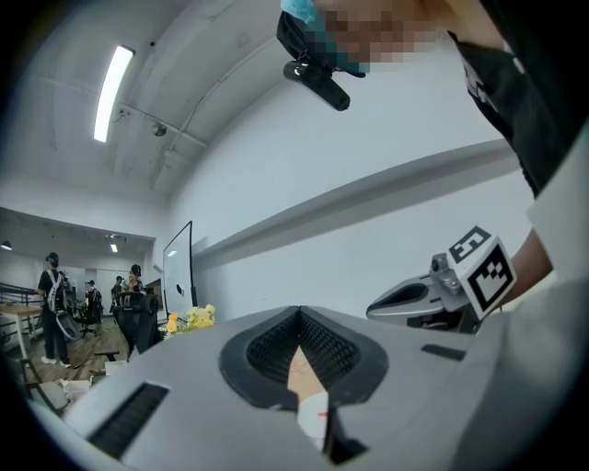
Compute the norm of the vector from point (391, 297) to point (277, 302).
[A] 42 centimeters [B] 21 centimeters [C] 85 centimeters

[C]

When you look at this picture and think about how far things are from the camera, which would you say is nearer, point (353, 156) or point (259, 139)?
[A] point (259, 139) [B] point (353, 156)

[B]

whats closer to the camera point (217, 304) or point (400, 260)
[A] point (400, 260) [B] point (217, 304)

[A]

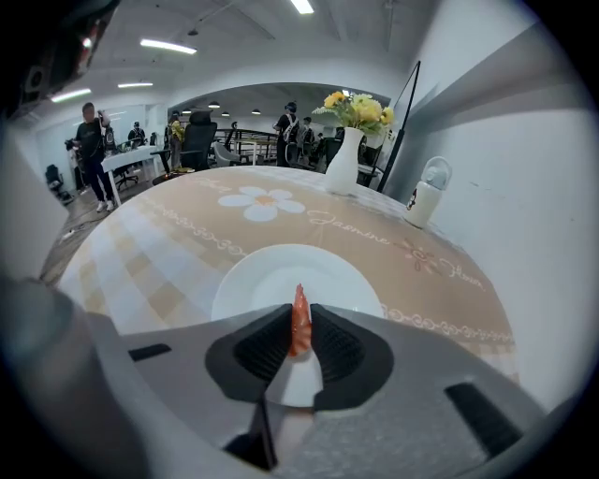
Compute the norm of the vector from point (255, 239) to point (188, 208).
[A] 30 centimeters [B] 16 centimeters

[B]

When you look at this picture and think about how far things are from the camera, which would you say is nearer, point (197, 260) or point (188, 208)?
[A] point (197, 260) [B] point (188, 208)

[A]

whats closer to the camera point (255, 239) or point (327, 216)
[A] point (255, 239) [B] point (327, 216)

[A]

